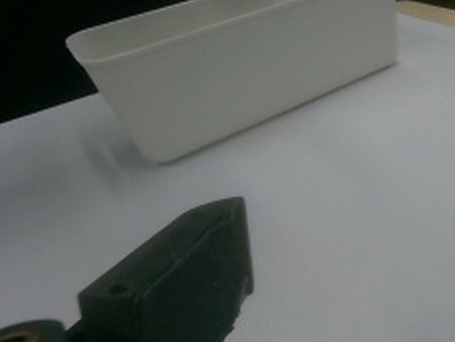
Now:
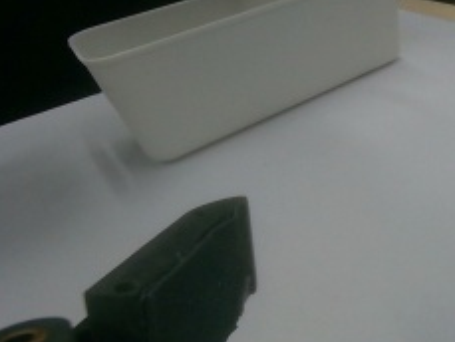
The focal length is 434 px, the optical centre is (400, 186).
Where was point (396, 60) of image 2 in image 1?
[393, 64]
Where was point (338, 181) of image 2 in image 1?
[336, 184]
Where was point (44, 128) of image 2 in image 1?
[40, 127]
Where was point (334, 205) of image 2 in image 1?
[332, 208]
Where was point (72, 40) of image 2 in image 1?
[70, 41]
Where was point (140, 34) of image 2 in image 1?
[138, 35]
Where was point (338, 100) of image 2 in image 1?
[336, 103]
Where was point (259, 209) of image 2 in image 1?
[256, 210]
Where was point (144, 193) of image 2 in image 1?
[140, 194]
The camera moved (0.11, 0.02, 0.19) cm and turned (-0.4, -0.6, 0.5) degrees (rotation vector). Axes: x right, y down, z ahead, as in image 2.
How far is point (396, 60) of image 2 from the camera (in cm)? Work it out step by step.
Same point in image 1: (393, 64)
Lens distortion: small
Corrected for the turn = (393, 64) rotated by (0.4, 0.6, -0.5) degrees = (396, 61)
Disparity in y = 61 − 60 = 1 px, too small to triangulate
Depth by eye ≈ 46.4 cm
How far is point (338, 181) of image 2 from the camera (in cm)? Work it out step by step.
Same point in image 1: (336, 184)
Lens distortion: small
Corrected for the turn = (336, 184) rotated by (0.4, 0.6, -0.5) degrees = (341, 182)
Disparity in x = 341 − 338 = 3 px, too small to triangulate
Depth by eye ≈ 31.4 cm
